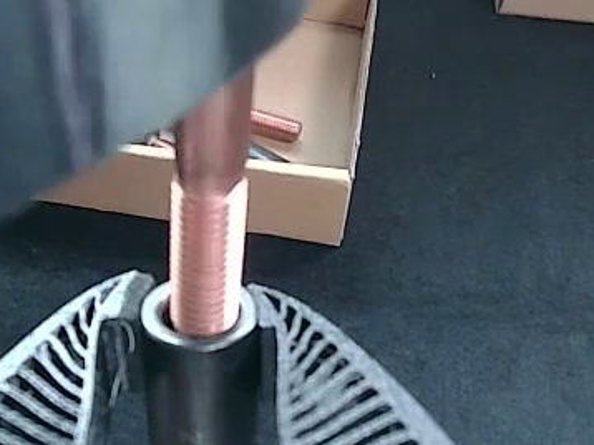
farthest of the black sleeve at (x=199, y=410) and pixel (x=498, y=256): pixel (x=498, y=256)
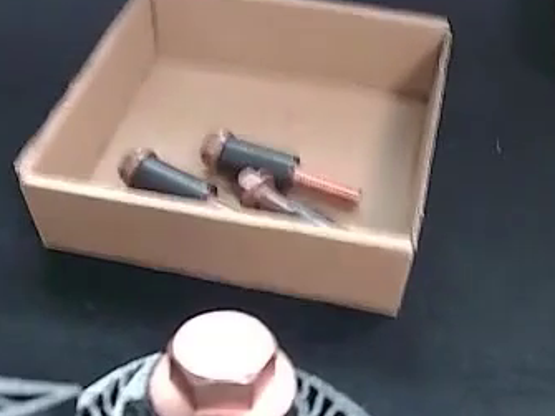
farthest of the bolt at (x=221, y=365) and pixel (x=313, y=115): pixel (x=313, y=115)
